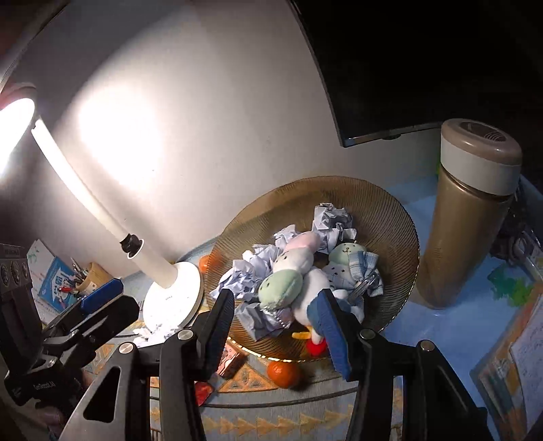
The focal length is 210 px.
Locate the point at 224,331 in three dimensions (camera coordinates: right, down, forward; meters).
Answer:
(-0.024, 0.044, 0.093)

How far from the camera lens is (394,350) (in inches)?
2.57

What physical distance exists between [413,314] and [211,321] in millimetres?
232

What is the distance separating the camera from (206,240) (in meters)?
0.409

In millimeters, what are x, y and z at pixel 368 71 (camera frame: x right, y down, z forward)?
(84, -151, 127)

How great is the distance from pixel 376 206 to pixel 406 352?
0.236 metres

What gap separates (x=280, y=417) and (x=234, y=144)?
1.208 feet

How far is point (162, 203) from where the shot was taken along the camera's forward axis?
33.8 cm

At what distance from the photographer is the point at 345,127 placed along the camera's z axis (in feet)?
0.569

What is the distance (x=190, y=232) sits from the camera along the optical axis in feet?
1.282

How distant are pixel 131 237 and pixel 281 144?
0.293 metres

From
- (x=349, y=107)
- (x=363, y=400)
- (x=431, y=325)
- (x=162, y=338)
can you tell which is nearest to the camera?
(x=363, y=400)

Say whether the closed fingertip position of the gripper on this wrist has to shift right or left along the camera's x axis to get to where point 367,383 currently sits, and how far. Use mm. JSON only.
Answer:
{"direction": "right", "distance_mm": 28}

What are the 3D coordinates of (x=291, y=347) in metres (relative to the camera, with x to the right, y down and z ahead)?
(0.018, 0.111, 0.197)

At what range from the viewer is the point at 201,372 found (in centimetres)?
6.4

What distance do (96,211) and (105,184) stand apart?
0.083 meters

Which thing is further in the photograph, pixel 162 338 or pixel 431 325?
pixel 162 338

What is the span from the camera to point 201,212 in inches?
14.28

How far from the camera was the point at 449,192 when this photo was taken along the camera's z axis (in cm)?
10.7

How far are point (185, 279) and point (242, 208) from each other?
17.4cm

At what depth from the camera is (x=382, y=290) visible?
0.218 meters

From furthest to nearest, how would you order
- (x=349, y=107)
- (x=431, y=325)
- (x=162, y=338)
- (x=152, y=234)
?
1. (x=152, y=234)
2. (x=162, y=338)
3. (x=431, y=325)
4. (x=349, y=107)

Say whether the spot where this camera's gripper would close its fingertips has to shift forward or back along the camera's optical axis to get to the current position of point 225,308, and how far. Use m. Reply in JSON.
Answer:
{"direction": "back", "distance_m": 0.027}

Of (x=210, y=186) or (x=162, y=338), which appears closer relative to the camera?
(x=162, y=338)

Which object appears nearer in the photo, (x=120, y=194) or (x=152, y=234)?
(x=120, y=194)

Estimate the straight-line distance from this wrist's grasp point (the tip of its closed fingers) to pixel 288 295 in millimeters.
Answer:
61

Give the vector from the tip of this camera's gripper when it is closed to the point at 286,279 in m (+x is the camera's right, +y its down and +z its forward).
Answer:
(0.011, 0.000, 0.064)
